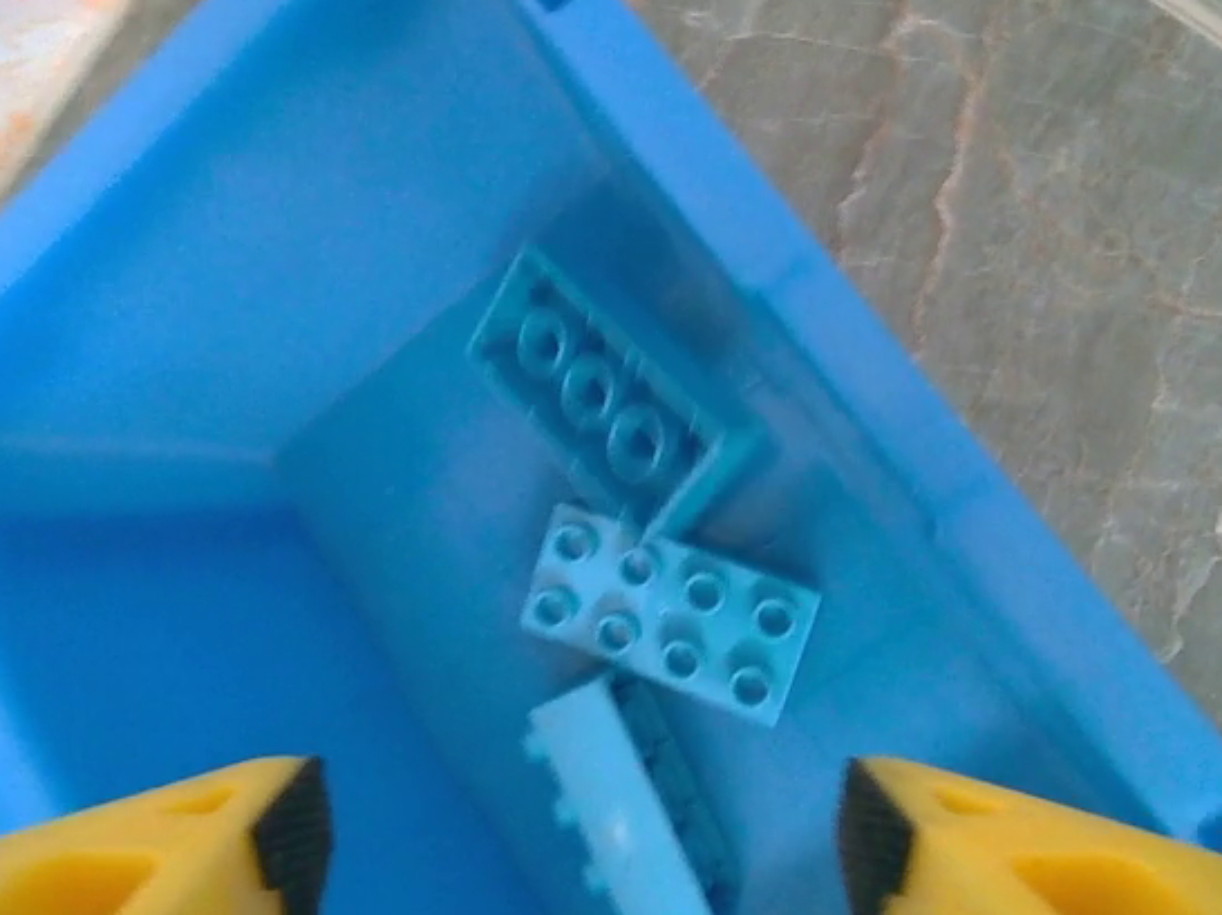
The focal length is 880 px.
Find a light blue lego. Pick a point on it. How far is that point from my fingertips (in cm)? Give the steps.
Where the fingertips would meet: pixel (583, 798), depth ≈ 9.3 cm
Light blue lego: pixel (683, 616), depth ≈ 19.8 cm
Ahead = object depth - fingertip depth = 19.8 - 9.3 = 10.5 cm
Right of the fingertips ≈ 2.3 cm
Down from the fingertips ≈ -0.2 cm
Distance = √(ahead² + right² + down²) = √(10.5² + 2.3² + (-0.2)²) = 10.8 cm
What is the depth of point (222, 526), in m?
0.214
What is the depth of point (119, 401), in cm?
18.6
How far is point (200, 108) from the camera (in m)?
0.137
